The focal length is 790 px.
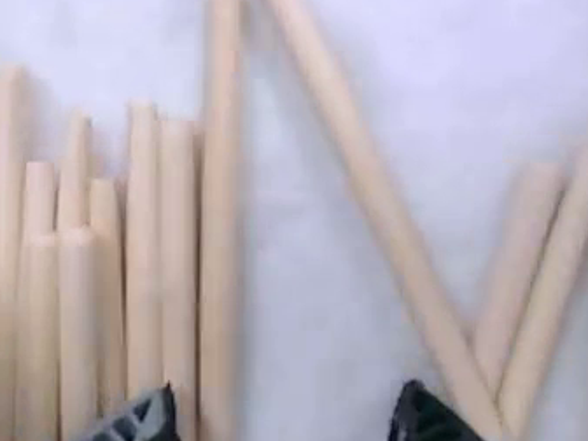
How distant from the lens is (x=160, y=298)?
0.408ft

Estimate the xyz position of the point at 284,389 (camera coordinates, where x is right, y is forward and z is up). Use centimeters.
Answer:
(-0.1, 12.8, -2.7)

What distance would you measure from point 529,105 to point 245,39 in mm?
42

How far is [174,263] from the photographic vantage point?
124mm

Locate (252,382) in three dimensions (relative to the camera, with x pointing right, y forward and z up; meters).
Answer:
(-0.007, 0.128, -0.026)

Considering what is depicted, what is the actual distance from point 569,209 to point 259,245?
1.79 inches

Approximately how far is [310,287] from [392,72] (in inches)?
1.37

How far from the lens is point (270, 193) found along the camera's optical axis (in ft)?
0.41

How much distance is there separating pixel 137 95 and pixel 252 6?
0.02 m

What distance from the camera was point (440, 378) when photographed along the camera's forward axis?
12.7cm

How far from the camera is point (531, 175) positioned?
0.12 metres

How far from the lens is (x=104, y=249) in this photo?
0.406 ft

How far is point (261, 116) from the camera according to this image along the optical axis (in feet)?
0.40

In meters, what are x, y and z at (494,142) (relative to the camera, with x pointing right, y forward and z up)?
(0.029, 0.122, 0.011)

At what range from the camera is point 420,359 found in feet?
0.42

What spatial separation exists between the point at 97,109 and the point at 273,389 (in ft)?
0.18

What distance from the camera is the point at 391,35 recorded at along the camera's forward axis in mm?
121

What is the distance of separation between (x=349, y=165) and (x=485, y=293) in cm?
2.9
